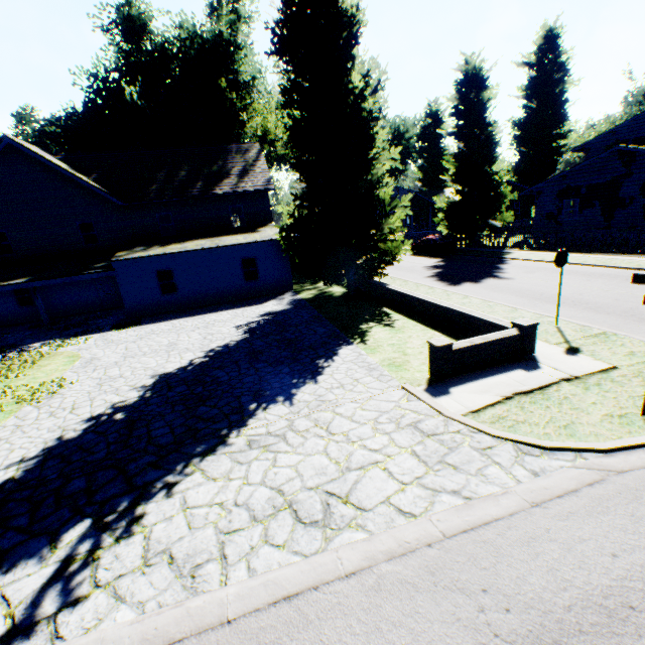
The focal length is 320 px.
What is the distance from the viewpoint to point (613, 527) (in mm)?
3977

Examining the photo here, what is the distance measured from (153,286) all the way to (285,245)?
8.89 m

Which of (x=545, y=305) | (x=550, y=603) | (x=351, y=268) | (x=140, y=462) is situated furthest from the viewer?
(x=351, y=268)

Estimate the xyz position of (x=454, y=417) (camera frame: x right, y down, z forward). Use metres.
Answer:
(2.57, 1.86, 6.29)

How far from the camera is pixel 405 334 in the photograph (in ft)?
36.9

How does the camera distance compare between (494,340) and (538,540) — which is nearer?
(538,540)

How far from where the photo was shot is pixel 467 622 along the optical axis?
10.6 feet

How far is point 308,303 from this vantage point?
56.9 feet

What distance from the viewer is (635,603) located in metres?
3.23

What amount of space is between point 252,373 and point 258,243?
41.4 feet

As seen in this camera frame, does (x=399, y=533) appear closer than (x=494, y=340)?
Yes

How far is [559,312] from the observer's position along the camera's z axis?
1145 centimetres

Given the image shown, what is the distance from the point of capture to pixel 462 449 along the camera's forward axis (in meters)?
5.51

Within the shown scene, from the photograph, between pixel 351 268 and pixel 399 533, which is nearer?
pixel 399 533

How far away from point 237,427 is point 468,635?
515cm

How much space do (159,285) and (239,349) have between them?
10.7m

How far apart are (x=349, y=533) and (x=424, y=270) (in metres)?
20.7

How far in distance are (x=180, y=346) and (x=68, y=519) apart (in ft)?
27.5

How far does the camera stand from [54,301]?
2247cm

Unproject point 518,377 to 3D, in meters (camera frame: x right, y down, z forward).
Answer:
(4.52, 1.27, 7.43)

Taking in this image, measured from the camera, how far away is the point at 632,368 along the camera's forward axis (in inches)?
284

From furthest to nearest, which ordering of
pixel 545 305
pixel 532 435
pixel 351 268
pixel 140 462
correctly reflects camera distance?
pixel 351 268 > pixel 545 305 > pixel 140 462 > pixel 532 435

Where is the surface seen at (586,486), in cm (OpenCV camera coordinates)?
(374, 232, 458)
